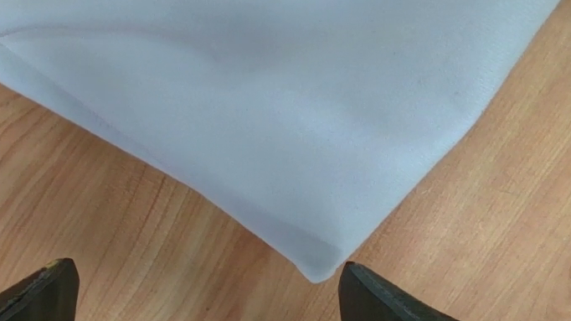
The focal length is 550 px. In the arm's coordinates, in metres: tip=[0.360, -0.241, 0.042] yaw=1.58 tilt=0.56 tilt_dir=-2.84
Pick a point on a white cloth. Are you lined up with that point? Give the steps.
White cloth: at (278, 42)
Where the gripper would land: (224, 237)
Offset right in the picture ~ 0.017 m
Offset up in the picture ~ 0.062 m
Picture right, in the arm's axes = (cos(yaw), sin(yaw)) = (cos(1.58), sin(1.58)) = (-0.009, 1.000)
Picture up, in the arm's axes = (-sin(yaw), cos(yaw)) = (-1.000, -0.009)
Move = offset right * picture right + offset up * picture up = 0.017 * (-0.009, 1.000) + 0.062 * (-1.000, -0.009) = (-0.062, 0.016) m
Goal = tip + move = (0.360, -0.241) + (-0.062, 0.016) = (0.298, -0.225) m
Length of the move = sqrt((-0.062)**2 + 0.016**2) = 0.064 m
Lined up (within 0.02 m)? 0.064 >= 0.02, so no
